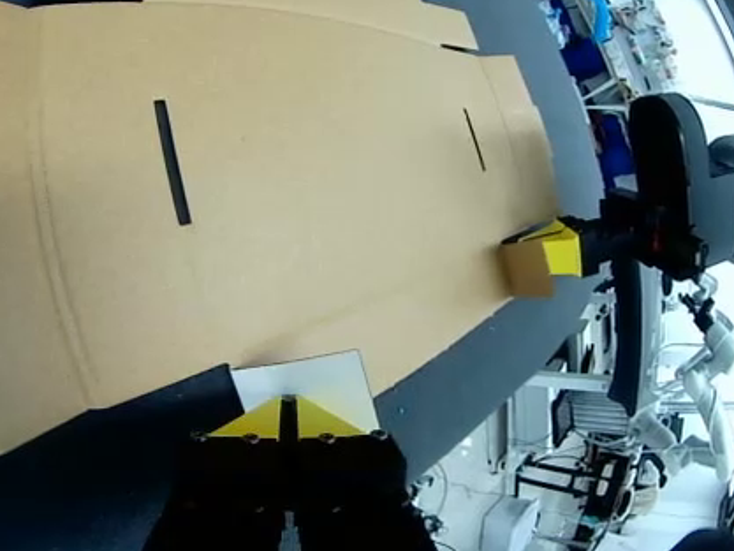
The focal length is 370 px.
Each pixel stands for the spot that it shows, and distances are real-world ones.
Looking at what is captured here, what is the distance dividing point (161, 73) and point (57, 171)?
1.94 inches

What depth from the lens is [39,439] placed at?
6.7 cm

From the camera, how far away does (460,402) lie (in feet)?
0.647

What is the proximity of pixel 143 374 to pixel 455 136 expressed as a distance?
0.200 meters

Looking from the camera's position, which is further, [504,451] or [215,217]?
[504,451]

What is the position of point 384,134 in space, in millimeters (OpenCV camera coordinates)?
(10, -65, 166)

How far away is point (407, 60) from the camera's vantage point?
187 mm

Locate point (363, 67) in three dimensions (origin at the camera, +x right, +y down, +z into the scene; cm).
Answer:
(0.2, -10.1, 16.2)

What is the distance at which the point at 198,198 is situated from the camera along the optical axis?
10.6 cm

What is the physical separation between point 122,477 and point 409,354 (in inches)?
4.94

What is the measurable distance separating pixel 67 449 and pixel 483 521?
7.627 feet

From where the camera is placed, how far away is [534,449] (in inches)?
62.71

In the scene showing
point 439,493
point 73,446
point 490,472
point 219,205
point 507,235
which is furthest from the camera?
point 490,472

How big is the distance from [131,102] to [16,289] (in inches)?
2.68

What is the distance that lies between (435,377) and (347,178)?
4.16 inches

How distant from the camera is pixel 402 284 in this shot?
0.165 meters

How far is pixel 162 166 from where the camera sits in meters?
0.098

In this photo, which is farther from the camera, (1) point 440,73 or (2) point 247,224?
(1) point 440,73

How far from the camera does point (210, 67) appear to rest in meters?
0.109

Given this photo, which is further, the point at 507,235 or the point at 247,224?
the point at 507,235

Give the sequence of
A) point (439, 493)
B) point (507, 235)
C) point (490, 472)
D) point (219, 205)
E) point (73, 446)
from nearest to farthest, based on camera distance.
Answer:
1. point (73, 446)
2. point (219, 205)
3. point (507, 235)
4. point (439, 493)
5. point (490, 472)

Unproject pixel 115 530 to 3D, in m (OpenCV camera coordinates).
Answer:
(-0.075, 0.085, 0.078)

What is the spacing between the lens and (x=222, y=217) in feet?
0.365
